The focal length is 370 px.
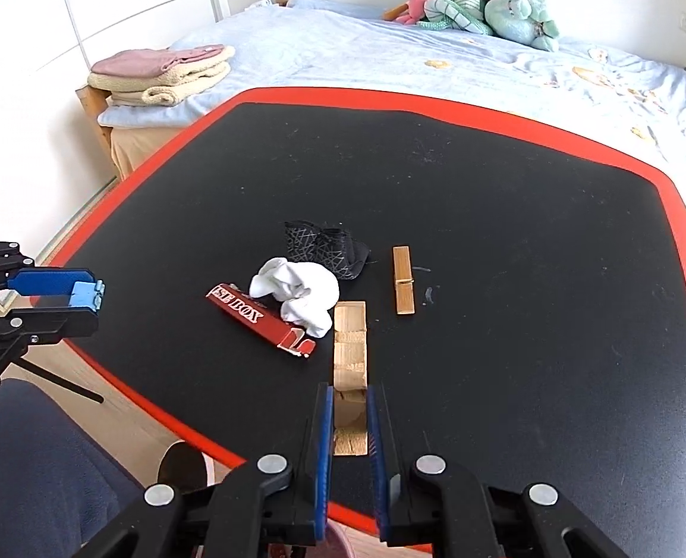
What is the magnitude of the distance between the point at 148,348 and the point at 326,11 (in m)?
1.437

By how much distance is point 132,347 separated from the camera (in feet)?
0.857

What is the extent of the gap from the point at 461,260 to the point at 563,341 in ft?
0.343

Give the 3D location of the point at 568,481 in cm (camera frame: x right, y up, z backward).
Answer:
(13.7, -12.0, -16.6)

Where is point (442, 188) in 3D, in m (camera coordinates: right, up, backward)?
(0.098, 0.090, -0.348)

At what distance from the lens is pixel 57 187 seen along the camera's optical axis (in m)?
1.139

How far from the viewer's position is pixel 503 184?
0.347m

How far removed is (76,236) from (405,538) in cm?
48.9

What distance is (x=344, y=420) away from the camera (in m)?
0.116

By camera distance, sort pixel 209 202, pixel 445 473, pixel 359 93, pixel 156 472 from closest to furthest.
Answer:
pixel 445 473 → pixel 209 202 → pixel 359 93 → pixel 156 472

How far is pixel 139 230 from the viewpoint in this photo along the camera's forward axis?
0.360 meters

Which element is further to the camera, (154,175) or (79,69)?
(79,69)

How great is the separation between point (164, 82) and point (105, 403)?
794 mm

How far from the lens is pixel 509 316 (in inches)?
9.74

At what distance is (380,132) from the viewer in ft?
1.412

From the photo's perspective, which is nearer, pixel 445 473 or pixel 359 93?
pixel 445 473

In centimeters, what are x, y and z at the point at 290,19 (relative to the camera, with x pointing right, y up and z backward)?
(-19.2, 95.0, -108.2)

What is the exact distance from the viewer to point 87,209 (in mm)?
1303

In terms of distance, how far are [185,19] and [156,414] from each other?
6.431 ft

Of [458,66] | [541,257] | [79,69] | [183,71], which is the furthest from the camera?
[79,69]

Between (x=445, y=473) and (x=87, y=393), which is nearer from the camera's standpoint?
(x=445, y=473)

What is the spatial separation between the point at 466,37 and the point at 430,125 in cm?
87.9

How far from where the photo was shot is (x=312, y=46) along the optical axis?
949mm
